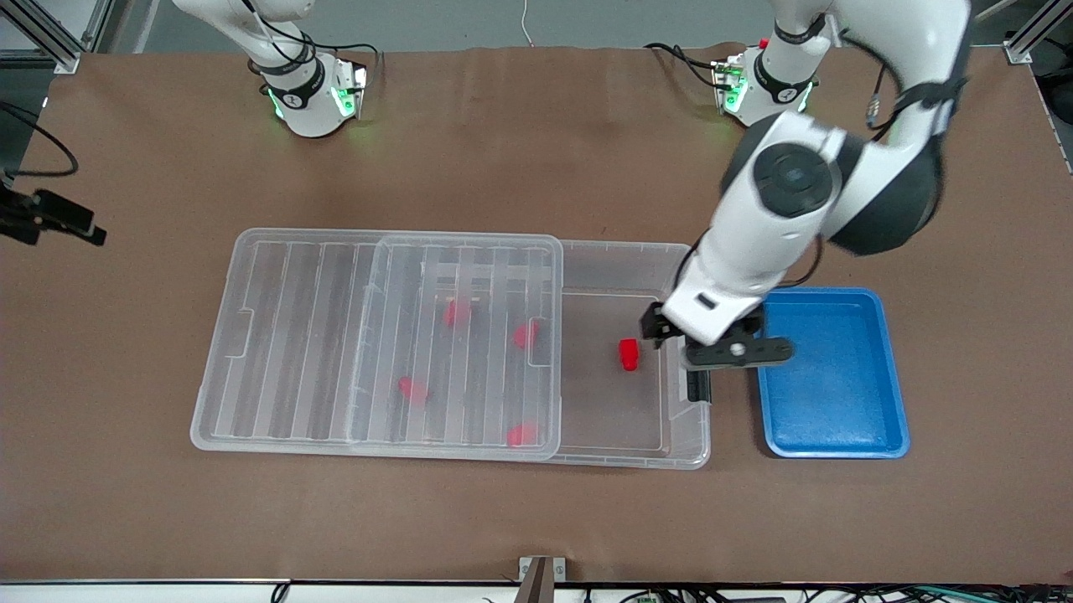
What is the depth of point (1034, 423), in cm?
102.9
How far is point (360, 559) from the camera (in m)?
0.979
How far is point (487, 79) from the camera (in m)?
1.340
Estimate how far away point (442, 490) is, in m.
1.021
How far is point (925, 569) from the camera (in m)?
0.953
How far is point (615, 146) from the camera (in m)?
1.282
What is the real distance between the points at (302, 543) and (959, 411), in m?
1.271
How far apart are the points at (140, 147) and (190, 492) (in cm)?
83.6
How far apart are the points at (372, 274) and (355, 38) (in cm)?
198.0
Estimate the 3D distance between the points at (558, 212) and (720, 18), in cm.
188.4
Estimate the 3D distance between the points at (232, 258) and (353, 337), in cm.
26.8
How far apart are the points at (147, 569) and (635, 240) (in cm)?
113.6
